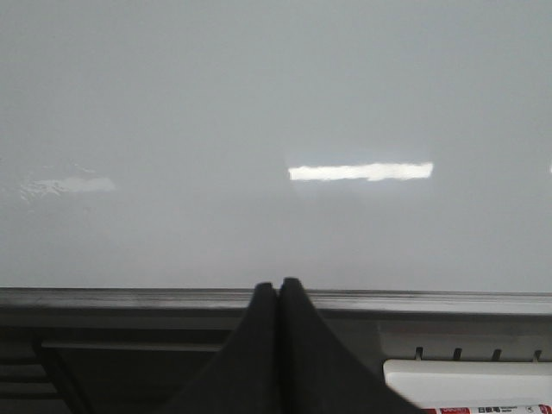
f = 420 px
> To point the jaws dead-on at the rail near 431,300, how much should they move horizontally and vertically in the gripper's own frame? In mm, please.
Right: 133 mm; down: 139 mm.
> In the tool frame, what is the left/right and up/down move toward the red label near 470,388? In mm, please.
Right: 205 mm; down: 276 mm.
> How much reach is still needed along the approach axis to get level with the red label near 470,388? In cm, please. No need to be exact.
About 25 cm.
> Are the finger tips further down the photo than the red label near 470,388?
No.
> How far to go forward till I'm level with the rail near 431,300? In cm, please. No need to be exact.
About 21 cm.
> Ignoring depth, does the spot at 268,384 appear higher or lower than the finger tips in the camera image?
Lower.
